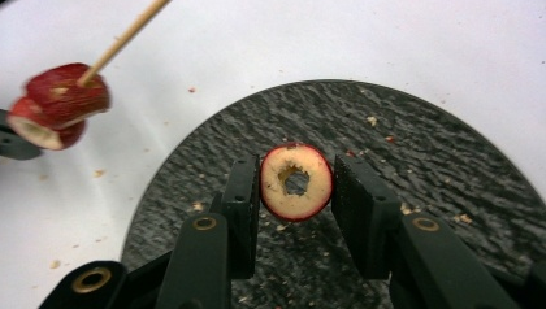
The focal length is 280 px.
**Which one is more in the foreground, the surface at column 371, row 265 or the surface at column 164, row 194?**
The surface at column 371, row 265.

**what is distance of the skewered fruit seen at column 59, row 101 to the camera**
About 11.2 centimetres.

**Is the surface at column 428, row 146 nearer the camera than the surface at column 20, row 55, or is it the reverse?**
The surface at column 428, row 146.

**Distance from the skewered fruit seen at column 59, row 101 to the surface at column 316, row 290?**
About 14.3 centimetres.

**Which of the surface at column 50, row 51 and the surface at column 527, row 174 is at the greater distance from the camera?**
The surface at column 50, row 51.

